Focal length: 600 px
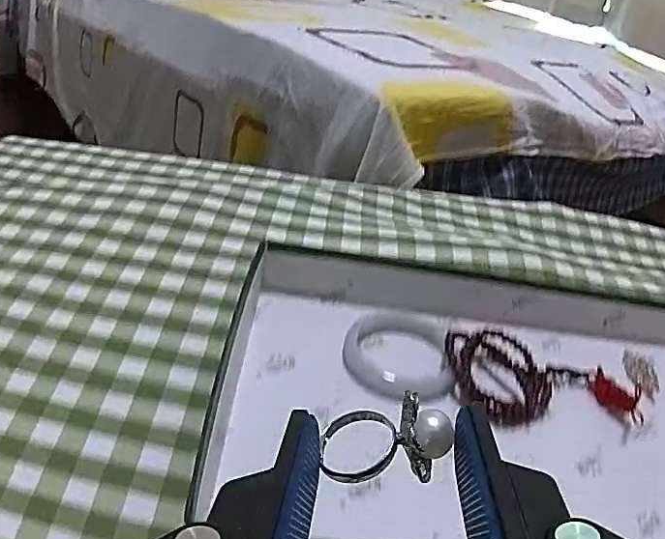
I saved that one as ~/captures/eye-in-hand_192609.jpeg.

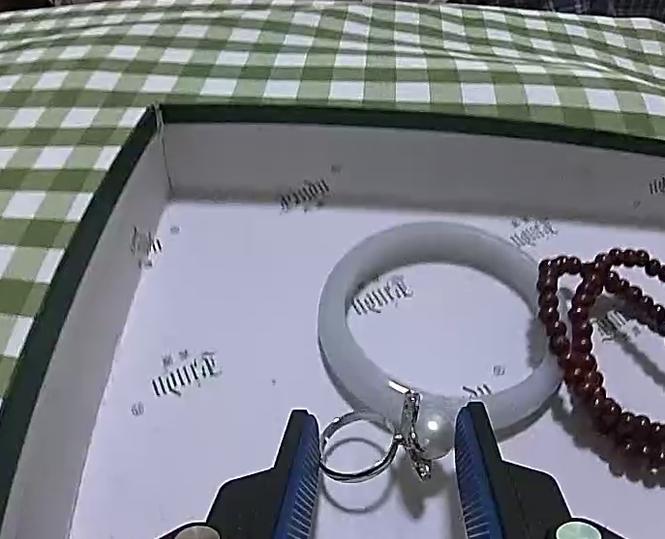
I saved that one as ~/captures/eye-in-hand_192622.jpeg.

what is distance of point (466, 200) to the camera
7.6 inches
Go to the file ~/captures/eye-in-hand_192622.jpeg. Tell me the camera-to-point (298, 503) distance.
3.8 inches
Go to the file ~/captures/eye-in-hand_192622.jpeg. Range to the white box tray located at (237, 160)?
7.5 inches
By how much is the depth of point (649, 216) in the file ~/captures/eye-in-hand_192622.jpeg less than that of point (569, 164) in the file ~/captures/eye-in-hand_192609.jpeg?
27.6 inches
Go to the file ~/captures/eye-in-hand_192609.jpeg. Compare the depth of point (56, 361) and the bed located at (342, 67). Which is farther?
the bed located at (342, 67)
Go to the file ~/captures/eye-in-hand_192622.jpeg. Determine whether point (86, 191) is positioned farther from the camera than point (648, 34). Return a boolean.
false
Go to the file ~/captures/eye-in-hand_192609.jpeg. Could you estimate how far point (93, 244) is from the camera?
16.0 inches
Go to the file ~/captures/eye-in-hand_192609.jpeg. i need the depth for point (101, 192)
18.6 inches
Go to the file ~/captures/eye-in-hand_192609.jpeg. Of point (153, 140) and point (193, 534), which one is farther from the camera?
point (153, 140)
